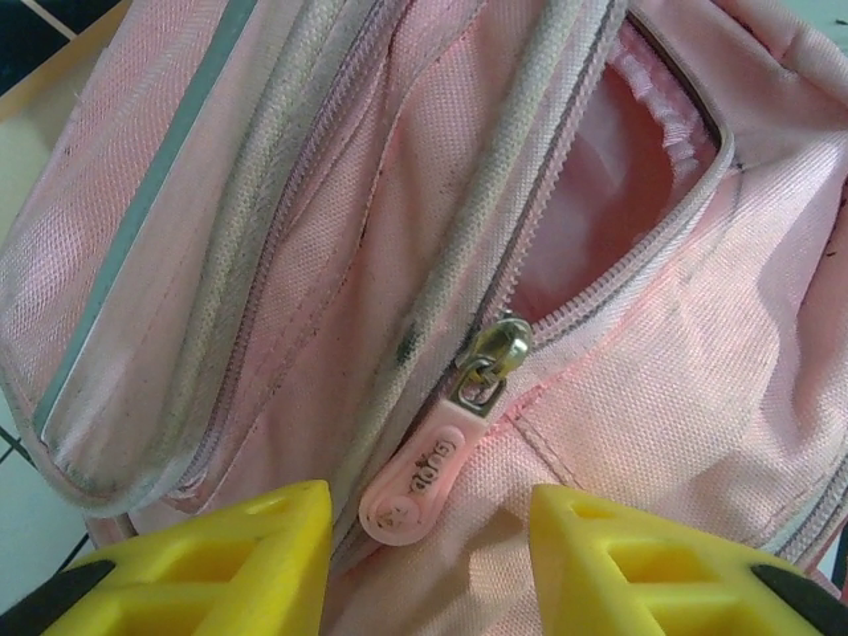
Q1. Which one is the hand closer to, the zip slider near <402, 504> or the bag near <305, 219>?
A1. zip slider

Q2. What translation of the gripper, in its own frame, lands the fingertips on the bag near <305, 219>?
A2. 28 mm left, 40 mm up, 48 mm forward

